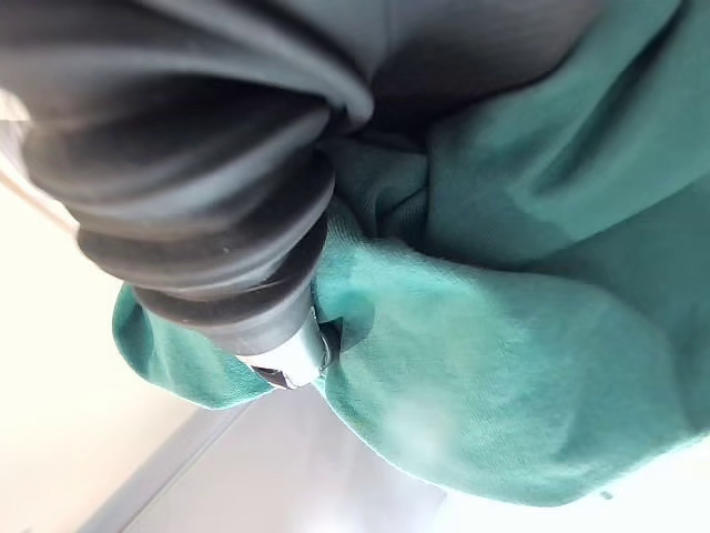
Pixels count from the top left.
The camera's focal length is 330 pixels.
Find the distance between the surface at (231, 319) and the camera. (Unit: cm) around 6.8 centimeters
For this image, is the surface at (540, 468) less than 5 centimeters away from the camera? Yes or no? no
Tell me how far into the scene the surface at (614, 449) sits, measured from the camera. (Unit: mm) around 95 millimeters
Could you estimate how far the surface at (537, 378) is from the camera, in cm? around 9.0 centimeters
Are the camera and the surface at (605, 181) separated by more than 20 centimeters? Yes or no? no
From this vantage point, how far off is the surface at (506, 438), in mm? around 102 millimeters
